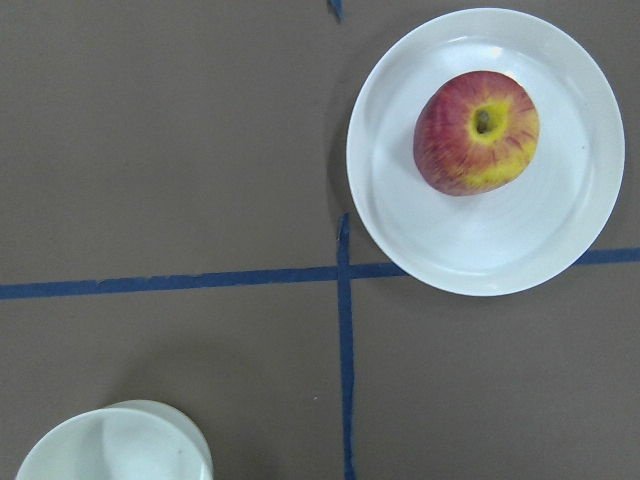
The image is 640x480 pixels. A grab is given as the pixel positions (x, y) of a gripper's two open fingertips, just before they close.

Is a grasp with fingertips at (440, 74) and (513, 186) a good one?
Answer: Yes

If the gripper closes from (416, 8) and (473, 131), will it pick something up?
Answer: No

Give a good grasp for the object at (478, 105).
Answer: [[432, 72], [500, 202]]

